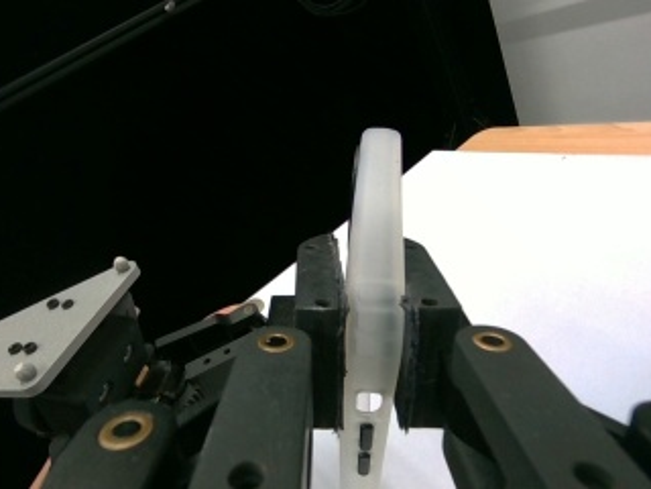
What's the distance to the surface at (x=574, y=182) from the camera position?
About 41.8 cm from the camera.
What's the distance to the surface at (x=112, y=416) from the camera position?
About 5.5 cm from the camera.
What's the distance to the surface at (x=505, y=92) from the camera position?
About 144.0 cm from the camera.
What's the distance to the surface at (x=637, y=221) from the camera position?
About 34.1 cm from the camera.
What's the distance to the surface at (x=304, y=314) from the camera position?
About 7.8 cm from the camera.
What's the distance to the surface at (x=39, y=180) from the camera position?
About 95.1 cm from the camera.
